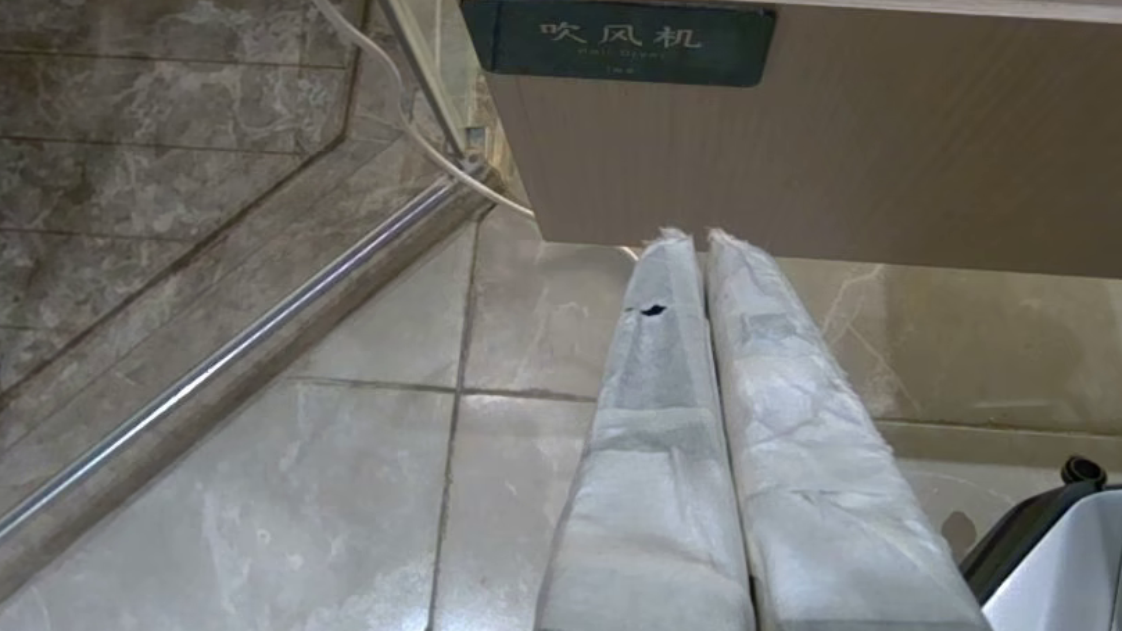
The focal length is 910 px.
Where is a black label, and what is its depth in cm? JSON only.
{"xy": [620, 42], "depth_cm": 28.8}
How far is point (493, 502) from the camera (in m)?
0.67
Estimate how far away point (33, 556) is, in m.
0.66
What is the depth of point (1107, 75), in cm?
28.7
